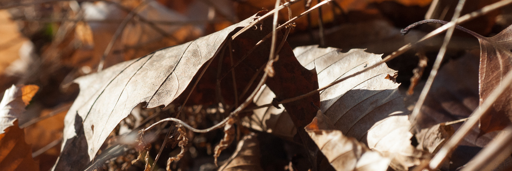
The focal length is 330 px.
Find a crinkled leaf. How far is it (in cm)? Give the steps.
Position in the image: (434, 137)
Edges: (416, 147), (452, 127)
Span in the image = √((452 − 416)² + (147 − 127)²) = 41 px
True span ≈ 1.6 cm
Distance = focal length × true span ÷ span in the image = 330 × 1.6 ÷ 41 = 12.9 cm
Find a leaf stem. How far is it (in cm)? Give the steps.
Position in the image: (439, 22)
Edges: (402, 29), (482, 36)
Span in the image = √((482 − 402)² + (36 − 29)²) = 80 px
True span ≈ 3.2 cm
Distance = focal length × true span ÷ span in the image = 330 × 3.2 ÷ 80 = 13.2 cm
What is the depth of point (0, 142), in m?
0.14
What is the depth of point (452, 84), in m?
0.18
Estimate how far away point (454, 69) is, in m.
0.18
